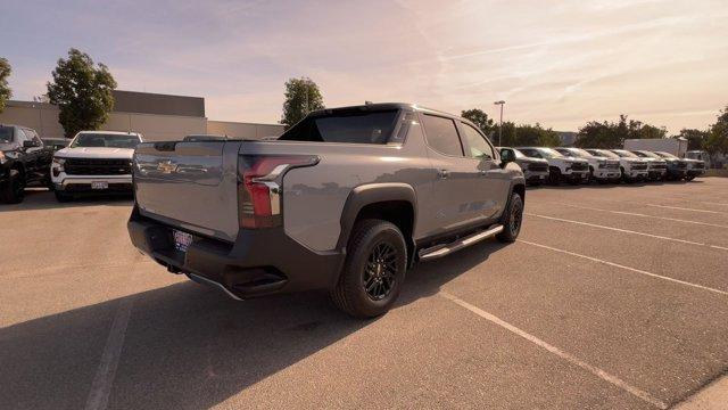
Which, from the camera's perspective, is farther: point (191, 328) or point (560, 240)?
point (560, 240)

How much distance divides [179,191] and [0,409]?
1607 mm

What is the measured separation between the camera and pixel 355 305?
323 cm

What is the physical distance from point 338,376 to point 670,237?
7080mm

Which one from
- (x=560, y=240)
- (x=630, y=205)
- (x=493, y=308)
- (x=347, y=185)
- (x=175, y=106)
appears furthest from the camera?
(x=175, y=106)

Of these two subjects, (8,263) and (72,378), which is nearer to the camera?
(72,378)

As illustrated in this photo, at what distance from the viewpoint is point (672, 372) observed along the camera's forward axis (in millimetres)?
2695

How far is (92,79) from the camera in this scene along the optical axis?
114ft

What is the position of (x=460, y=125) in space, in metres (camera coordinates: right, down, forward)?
(1.19, -0.98, 4.94)

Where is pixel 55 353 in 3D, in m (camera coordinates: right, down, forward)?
(-2.20, 1.06, 2.85)

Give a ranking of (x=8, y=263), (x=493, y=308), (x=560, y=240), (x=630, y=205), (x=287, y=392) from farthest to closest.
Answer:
(x=630, y=205) → (x=560, y=240) → (x=8, y=263) → (x=493, y=308) → (x=287, y=392)

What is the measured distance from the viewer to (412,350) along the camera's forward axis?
2.96 meters

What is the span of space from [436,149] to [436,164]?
0.74ft

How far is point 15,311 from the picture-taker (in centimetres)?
353

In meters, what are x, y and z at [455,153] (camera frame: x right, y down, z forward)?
(1.04, -0.59, 4.54)

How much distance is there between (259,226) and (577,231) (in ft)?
21.8

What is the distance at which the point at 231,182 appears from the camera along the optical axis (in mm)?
2566

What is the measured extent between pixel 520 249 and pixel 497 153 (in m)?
1.47

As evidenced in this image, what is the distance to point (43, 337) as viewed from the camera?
121 inches

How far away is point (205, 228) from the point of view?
2.85 meters

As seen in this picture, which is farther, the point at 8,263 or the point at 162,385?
the point at 8,263

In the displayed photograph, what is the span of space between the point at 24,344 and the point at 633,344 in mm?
4586

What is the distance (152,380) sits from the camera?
8.34 feet
